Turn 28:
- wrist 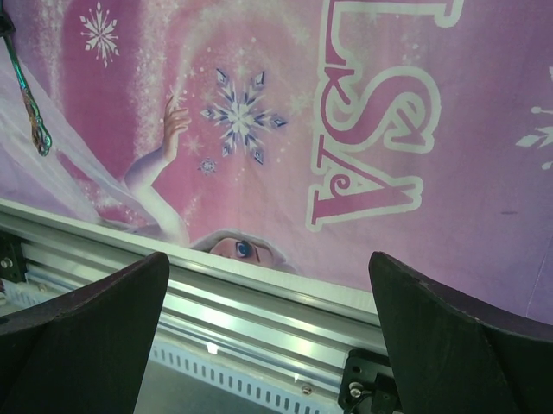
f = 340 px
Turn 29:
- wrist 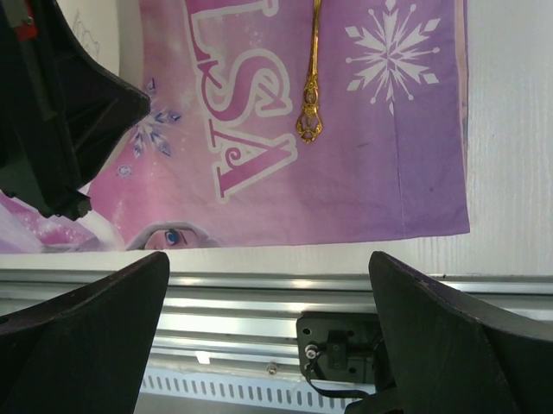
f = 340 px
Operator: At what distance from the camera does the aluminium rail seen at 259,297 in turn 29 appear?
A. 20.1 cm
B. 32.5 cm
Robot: B
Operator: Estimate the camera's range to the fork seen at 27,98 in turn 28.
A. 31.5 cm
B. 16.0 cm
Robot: A
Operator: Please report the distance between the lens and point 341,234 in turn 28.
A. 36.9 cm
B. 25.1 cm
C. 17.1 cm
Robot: B
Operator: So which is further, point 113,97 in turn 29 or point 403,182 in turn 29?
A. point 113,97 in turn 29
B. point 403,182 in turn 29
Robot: B
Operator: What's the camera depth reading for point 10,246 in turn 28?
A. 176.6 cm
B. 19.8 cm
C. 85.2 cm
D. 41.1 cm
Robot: D
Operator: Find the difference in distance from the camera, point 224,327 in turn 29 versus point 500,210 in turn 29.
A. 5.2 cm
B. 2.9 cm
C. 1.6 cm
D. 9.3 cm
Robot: D
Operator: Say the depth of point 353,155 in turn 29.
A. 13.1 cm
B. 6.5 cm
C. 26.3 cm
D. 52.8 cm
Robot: C
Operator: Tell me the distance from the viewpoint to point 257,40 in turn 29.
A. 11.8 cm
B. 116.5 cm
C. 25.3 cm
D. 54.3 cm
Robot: C
